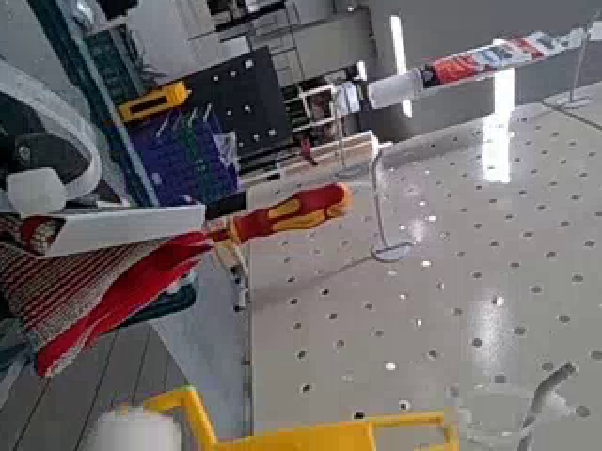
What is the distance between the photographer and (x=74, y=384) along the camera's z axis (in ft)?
1.627

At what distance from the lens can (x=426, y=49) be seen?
4.136 m

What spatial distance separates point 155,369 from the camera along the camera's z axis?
698mm

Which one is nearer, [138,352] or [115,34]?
[138,352]

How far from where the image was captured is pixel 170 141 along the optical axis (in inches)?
96.28

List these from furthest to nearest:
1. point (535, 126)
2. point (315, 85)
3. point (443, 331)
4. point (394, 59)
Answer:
point (315, 85) → point (394, 59) → point (535, 126) → point (443, 331)

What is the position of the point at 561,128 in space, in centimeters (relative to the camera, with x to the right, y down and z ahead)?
(29.2, -10.9, 46.4)

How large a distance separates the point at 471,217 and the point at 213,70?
2.932 meters

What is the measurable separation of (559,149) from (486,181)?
9.1 cm

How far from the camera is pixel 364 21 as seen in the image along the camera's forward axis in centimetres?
541.2

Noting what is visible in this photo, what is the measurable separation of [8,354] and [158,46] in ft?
10.055

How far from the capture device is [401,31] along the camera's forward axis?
14.430 ft

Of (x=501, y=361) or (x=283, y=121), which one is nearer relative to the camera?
(x=501, y=361)

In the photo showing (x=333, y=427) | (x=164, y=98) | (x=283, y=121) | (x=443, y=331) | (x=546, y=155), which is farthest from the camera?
(x=283, y=121)

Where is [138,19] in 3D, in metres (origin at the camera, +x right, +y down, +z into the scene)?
(-1.103, -1.400, 2.712)

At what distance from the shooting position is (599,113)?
468 mm

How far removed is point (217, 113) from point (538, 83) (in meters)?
2.176

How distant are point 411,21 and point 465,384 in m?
4.572

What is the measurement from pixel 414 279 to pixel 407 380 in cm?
9.4

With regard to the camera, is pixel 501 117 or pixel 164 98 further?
pixel 164 98

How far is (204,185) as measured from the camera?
2.604 meters

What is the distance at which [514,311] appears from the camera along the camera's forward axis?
282 millimetres

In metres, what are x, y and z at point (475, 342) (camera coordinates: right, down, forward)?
(0.114, 0.078, 0.270)
